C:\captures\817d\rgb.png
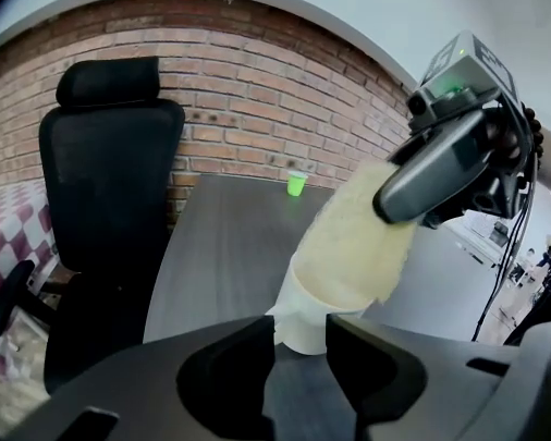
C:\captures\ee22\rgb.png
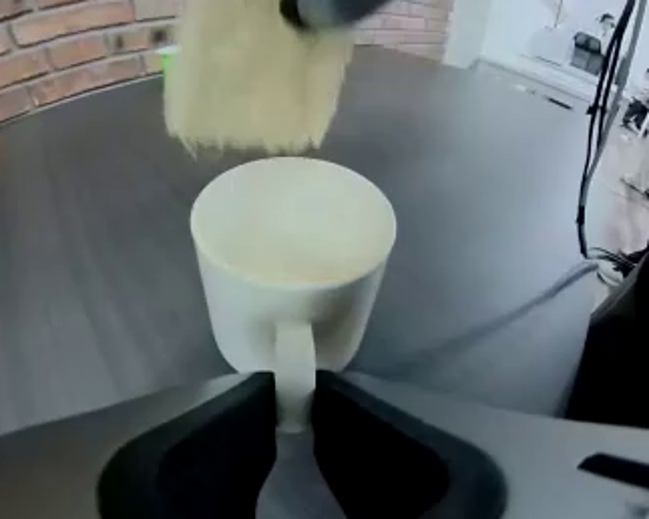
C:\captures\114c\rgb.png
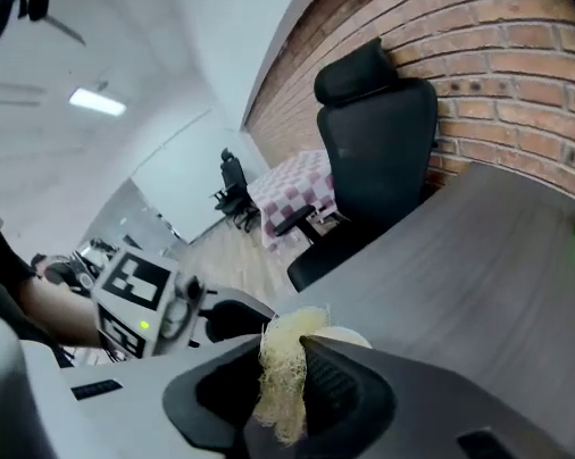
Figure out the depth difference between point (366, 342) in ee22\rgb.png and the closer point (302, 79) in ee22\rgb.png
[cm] 9.3cm.
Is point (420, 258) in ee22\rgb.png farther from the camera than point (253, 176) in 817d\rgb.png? No.
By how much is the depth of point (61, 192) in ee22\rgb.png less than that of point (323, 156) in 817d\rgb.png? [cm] 50.6cm.
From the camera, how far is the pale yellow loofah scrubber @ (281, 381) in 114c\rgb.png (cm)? 8.5cm.
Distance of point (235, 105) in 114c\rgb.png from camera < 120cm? No.
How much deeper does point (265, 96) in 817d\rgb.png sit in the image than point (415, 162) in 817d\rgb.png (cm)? 50.8cm.
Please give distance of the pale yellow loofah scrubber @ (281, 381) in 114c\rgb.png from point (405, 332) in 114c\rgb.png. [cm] 20.1cm.
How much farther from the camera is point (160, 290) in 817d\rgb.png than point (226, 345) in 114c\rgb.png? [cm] 11.5cm.
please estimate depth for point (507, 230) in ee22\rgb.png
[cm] 28.0cm.
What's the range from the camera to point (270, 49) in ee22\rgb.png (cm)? 8.1cm.
